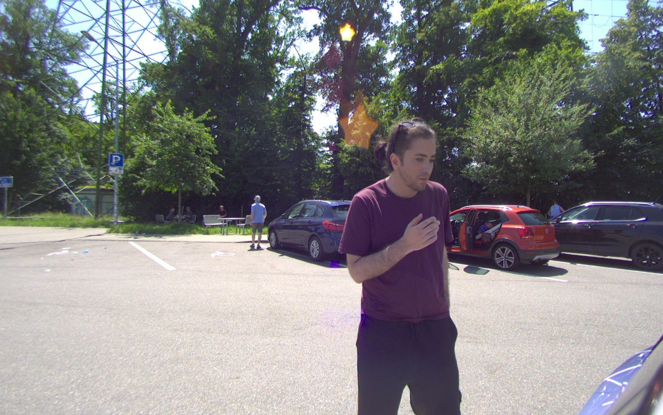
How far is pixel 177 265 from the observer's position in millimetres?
8392

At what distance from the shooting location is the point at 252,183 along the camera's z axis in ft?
89.0

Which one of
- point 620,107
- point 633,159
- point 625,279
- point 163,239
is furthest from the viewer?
point 620,107

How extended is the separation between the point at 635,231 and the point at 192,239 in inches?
550

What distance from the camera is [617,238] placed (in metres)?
8.90

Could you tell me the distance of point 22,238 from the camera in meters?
14.1

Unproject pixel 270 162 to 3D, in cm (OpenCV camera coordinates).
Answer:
(-460, -326, 2685)

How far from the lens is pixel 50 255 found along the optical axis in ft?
32.4

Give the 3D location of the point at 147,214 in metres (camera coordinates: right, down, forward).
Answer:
(-15.73, 0.56, 30.42)

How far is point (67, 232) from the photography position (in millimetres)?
16496

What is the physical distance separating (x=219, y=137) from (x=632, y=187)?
86.5ft

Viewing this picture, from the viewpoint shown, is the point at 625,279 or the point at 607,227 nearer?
the point at 625,279

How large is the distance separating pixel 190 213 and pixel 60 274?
16.7 metres

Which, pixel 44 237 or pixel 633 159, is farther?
pixel 633 159

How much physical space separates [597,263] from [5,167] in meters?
35.3

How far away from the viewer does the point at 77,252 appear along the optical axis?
1047 centimetres

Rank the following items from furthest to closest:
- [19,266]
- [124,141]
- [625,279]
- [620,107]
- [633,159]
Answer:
[124,141], [620,107], [633,159], [19,266], [625,279]

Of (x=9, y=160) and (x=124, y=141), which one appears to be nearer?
(x=9, y=160)

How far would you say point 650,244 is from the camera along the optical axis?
841 cm

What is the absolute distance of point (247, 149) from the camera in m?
27.5

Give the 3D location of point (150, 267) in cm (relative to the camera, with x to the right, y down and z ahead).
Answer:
(-411, 130, 810)

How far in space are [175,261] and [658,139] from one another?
93.0ft

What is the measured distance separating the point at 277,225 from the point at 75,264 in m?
5.57
